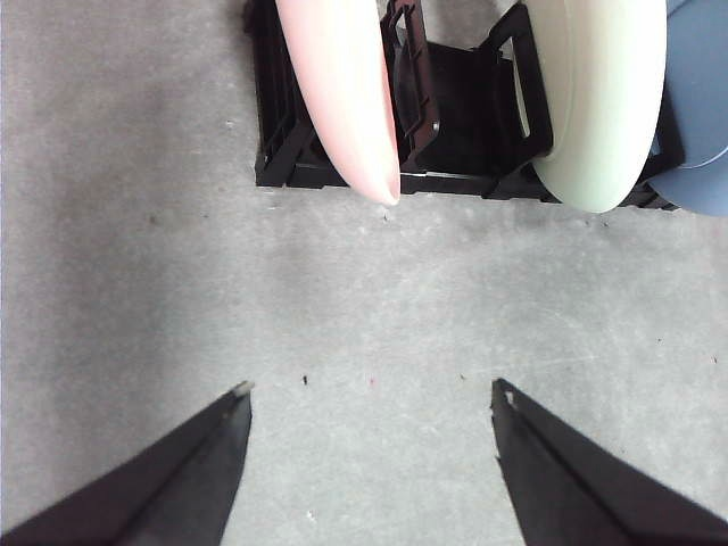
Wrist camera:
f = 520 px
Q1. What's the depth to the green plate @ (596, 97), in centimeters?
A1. I'd say 25.9 centimeters.

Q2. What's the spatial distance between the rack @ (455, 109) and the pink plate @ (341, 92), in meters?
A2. It comes to 0.197 meters.

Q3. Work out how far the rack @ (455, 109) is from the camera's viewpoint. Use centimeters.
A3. Around 39.1 centimeters.

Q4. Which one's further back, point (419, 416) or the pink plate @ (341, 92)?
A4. Looks like point (419, 416).

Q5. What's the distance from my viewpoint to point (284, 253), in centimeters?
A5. It's 31.4 centimeters away.

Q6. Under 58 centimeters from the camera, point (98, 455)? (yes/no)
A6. Yes

